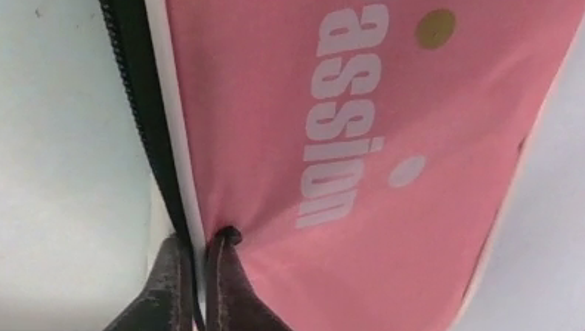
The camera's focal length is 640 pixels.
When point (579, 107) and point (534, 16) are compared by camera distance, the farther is point (579, 107).
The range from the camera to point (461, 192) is 22.5 centimeters.
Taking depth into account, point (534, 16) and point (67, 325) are 15.9 centimeters apart.
